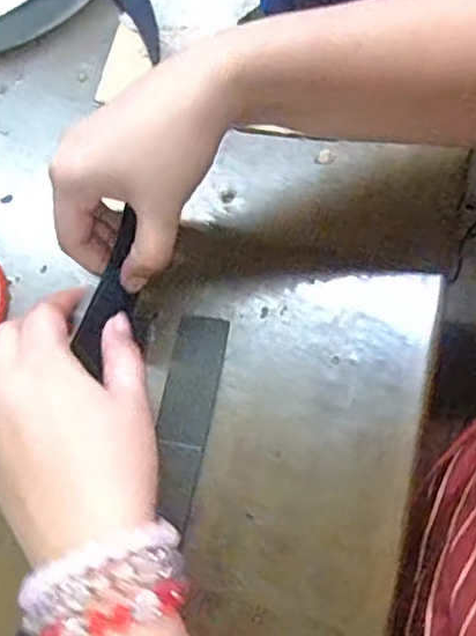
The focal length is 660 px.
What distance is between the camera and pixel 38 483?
24.8 cm

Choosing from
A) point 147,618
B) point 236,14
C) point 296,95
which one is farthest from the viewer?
point 236,14

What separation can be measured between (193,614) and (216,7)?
374 millimetres

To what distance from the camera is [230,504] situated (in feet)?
1.118

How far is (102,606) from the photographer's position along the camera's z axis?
0.227m

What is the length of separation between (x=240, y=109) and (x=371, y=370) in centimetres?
15.7

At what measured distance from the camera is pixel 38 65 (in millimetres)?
436

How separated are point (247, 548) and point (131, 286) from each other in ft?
0.471

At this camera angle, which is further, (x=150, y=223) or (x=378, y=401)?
(x=378, y=401)

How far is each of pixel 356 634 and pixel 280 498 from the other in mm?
70

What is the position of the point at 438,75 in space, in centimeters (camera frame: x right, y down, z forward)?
(8.7, -10.6, 29.7)

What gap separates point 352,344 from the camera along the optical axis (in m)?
0.371

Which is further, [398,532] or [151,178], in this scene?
[398,532]

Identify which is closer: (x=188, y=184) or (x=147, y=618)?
(x=147, y=618)

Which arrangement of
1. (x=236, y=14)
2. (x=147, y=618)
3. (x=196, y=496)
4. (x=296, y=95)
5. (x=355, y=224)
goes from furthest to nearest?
(x=236, y=14)
(x=355, y=224)
(x=196, y=496)
(x=296, y=95)
(x=147, y=618)

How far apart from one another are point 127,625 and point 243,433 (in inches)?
5.65

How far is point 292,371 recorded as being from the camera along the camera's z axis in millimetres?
368

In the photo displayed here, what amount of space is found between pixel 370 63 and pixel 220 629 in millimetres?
269

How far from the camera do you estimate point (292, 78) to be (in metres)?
0.294

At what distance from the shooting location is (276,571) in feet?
1.093

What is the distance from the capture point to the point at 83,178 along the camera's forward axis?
30.0cm

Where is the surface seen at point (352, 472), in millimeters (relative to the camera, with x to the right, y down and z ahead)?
(59, 80, 352)

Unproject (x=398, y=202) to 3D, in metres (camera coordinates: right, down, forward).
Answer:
(0.092, -0.067, 0.395)
